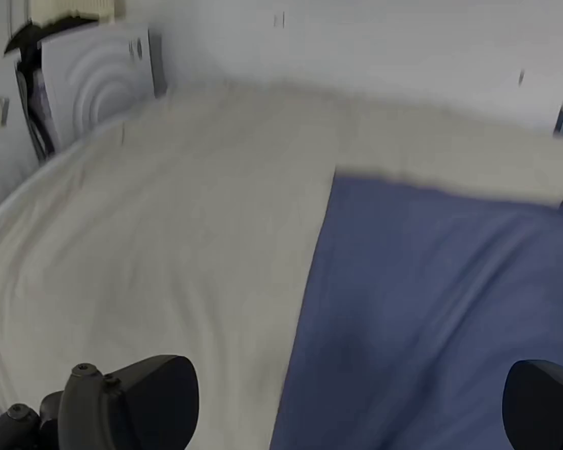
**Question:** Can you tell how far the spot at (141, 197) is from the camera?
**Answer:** 476mm

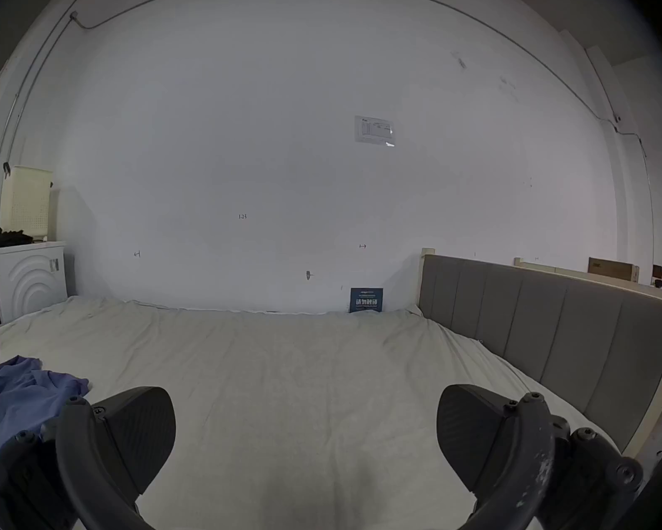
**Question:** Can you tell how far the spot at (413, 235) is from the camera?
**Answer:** 1247mm

